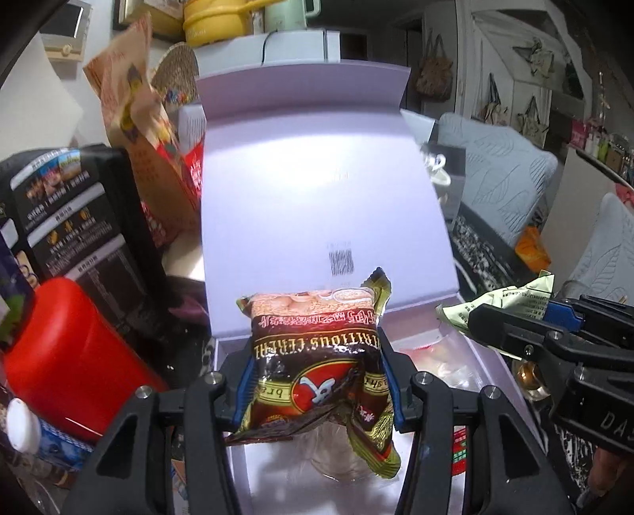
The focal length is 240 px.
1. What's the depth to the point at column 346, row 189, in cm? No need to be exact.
roughly 21 cm
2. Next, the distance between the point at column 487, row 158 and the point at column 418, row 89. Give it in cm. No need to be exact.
roughly 171 cm
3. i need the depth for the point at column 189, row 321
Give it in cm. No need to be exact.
roughly 25 cm
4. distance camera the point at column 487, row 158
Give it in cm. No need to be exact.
roughly 50 cm
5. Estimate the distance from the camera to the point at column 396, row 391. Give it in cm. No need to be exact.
roughly 7 cm
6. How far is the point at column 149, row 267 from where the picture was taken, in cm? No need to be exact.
roughly 19 cm
